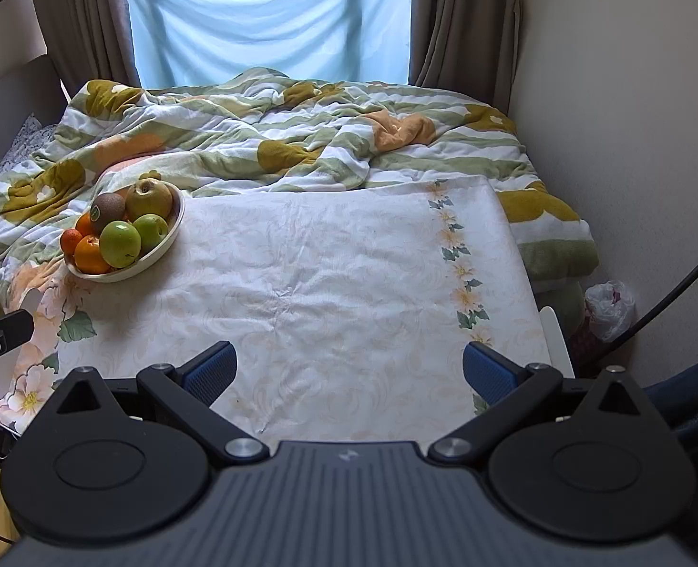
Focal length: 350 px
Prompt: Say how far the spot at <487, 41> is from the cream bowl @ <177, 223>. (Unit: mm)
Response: 1404 mm.

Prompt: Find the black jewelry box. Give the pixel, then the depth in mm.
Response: I'd need a view that shows the black jewelry box, and this one doesn't.

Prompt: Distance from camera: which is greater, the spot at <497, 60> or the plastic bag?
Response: The spot at <497, 60>.

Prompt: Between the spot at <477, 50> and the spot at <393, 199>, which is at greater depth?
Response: The spot at <477, 50>.

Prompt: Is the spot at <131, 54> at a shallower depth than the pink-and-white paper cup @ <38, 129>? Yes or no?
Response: I can't answer that: there isn't a pink-and-white paper cup in the photo.

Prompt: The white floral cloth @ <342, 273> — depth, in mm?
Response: 410 mm.

